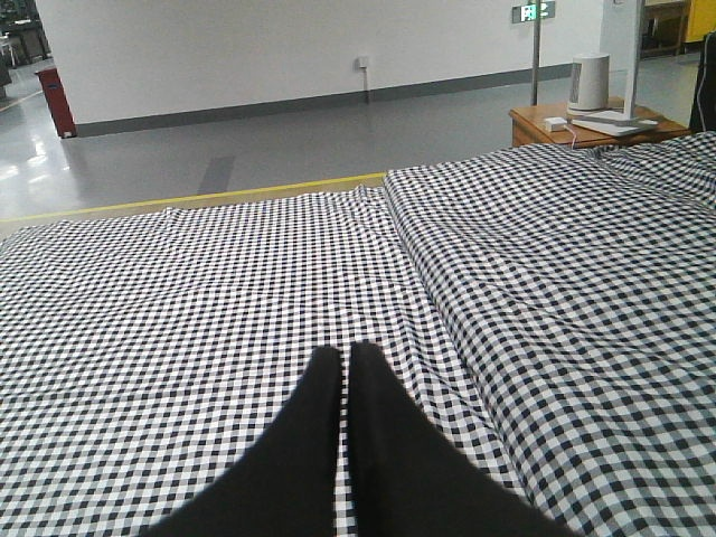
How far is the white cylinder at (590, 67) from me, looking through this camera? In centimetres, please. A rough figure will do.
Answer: Relative to the camera, the white cylinder at (590, 67) sits at a depth of 183 centimetres.
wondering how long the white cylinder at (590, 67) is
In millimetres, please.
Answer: The length of the white cylinder at (590, 67) is about 182 millimetres.
